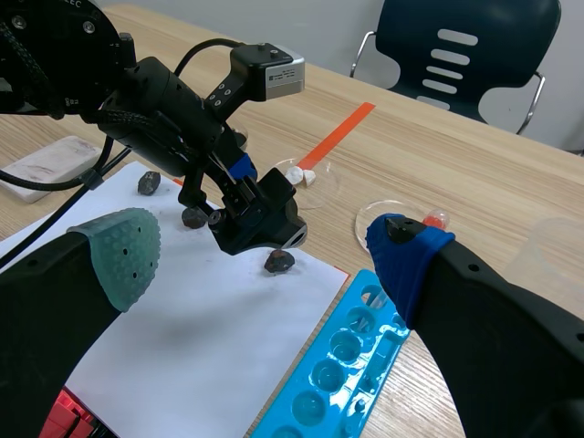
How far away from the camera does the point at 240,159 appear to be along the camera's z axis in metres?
0.350

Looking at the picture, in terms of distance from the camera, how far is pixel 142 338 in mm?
294

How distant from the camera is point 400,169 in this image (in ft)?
1.546

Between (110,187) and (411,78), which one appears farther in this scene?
(411,78)

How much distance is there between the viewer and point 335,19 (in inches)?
45.66

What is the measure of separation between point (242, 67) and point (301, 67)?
41 mm

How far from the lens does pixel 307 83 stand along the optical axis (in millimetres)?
614

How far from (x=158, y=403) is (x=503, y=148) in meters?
0.538

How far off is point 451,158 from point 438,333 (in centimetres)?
44.9

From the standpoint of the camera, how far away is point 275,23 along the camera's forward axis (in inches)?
48.96

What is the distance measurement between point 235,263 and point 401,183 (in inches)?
9.18

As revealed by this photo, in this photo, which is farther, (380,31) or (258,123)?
(380,31)

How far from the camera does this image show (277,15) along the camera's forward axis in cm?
122.1

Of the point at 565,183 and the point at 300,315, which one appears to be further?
the point at 565,183

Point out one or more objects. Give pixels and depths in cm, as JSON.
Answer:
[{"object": "blue tube rack", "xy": [351, 365], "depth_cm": 27.4}]

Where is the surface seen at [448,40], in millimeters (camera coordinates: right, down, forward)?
(437, -512, 1024)

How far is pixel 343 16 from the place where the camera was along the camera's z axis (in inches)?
45.05

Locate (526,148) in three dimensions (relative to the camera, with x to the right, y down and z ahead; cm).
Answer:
(34.1, -10.2, 52.5)
